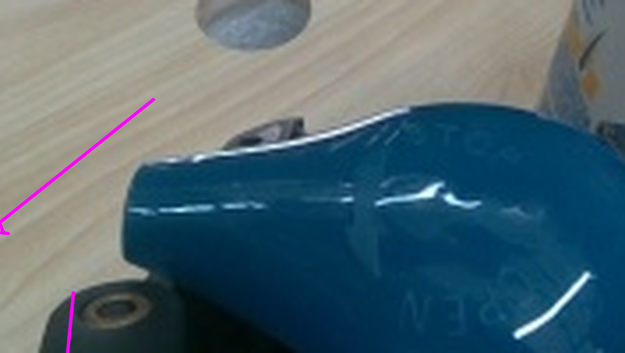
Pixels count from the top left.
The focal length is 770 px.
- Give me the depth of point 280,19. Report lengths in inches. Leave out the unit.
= 13.5
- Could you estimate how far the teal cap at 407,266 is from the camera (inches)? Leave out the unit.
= 2.8
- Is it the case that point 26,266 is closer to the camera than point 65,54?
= yep
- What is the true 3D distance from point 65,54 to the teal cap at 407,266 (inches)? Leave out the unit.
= 11.1
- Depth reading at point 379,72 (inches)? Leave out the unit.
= 12.4
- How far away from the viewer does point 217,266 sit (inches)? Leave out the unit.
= 3.1
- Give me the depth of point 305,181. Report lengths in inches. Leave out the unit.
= 3.0
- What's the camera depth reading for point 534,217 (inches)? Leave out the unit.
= 2.9
